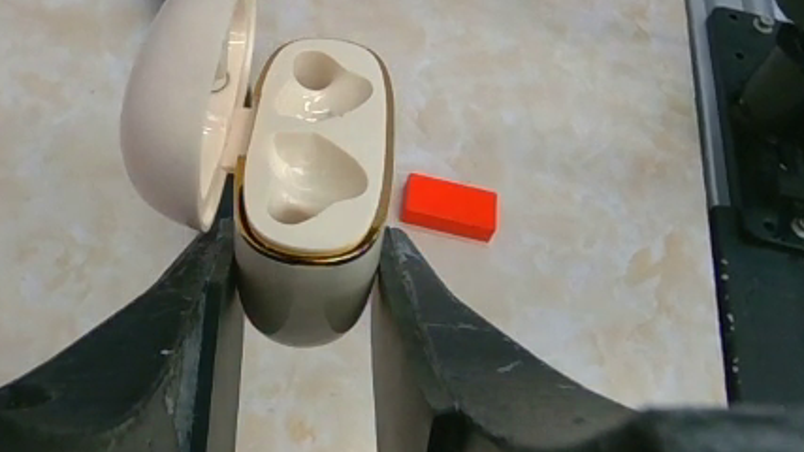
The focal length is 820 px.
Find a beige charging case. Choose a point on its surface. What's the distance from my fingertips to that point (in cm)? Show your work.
Where the fingertips would meet: at (303, 249), depth ≈ 14.9 cm
Beige charging case: at (304, 147), depth ≈ 12.5 cm
Ahead = object depth − fingertip depth = 12.5 − 14.9 = -2.4 cm
Right of the fingertips ≈ 0.0 cm
Down from the fingertips ≈ -1.9 cm
Total distance = √(ahead² + right² + down²) = √((-2.4)² + 0.0² + (-1.9)²) = 3.1 cm
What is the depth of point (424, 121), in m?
0.492
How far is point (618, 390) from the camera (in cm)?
40.4
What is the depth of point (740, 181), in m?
0.486
